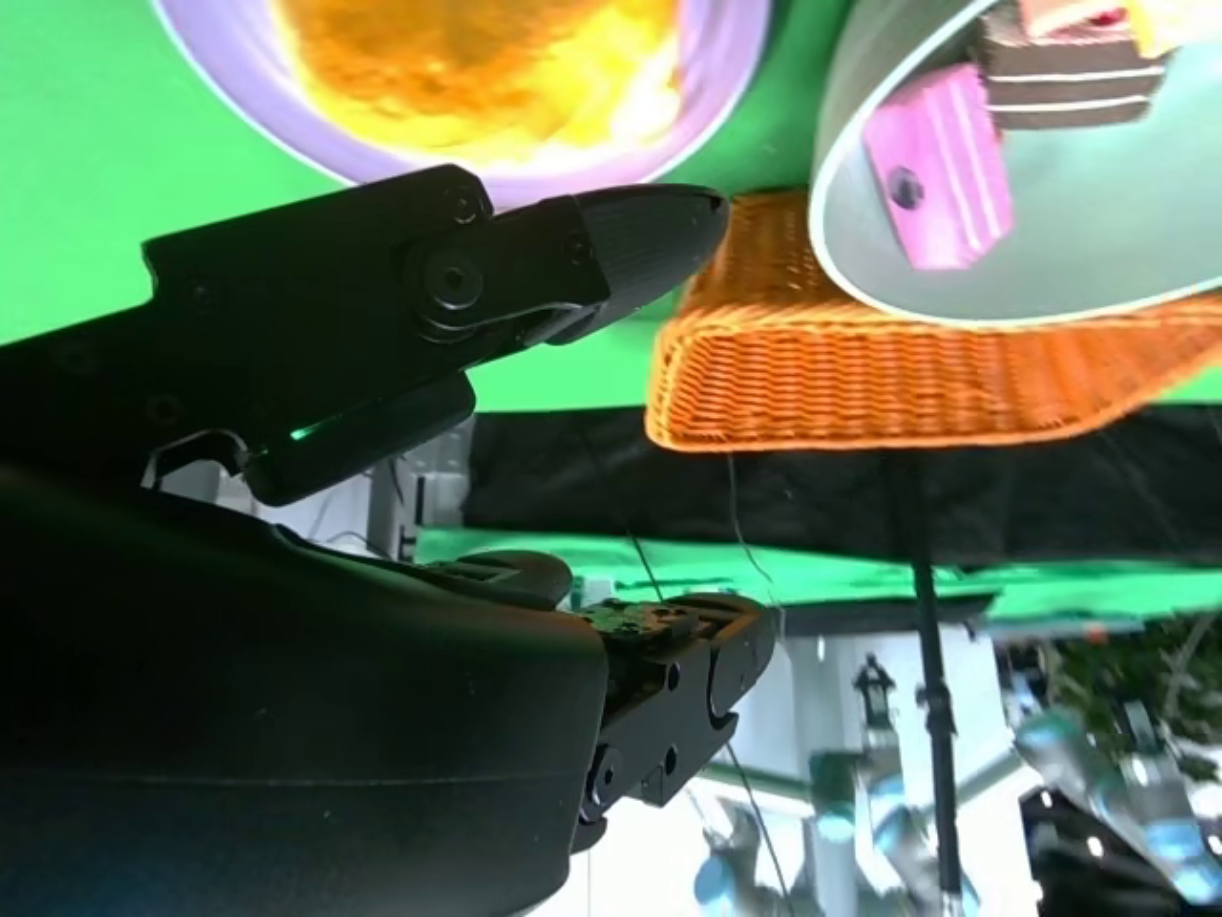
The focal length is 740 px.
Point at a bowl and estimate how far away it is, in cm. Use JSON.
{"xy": [231, 42], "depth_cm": 25.1}
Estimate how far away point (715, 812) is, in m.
1.654
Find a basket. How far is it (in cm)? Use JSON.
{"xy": [770, 362], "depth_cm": 46.8}
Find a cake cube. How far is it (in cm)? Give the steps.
Location: (930, 138)
Endpoints: (914, 83), (968, 266)
Size in pixels = √((968 - 914)² + (266 - 83)²) = 191 px
Physical size ≈ 7.4 cm
Distance from the camera = focal length · physical size / size in pixels = 740 · 7.4 / 191 = 28.7 cm
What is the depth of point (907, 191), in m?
0.287
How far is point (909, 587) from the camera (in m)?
1.072
